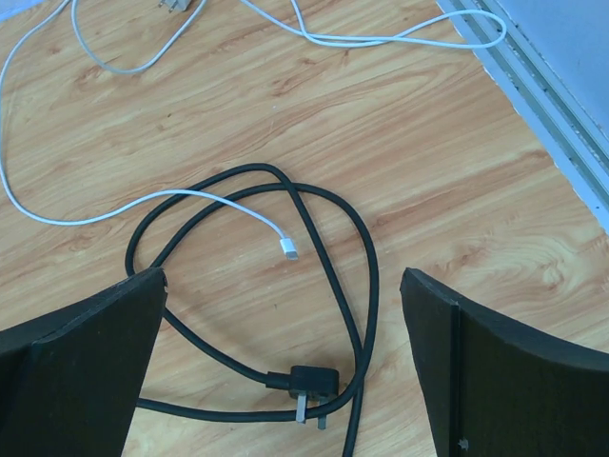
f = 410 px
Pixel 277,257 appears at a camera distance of 348 mm.
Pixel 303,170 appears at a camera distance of 369 mm.
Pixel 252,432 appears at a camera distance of 309 mm.
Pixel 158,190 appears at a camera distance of 390 mm.
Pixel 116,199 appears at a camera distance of 396 mm.
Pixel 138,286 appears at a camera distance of 125 mm.
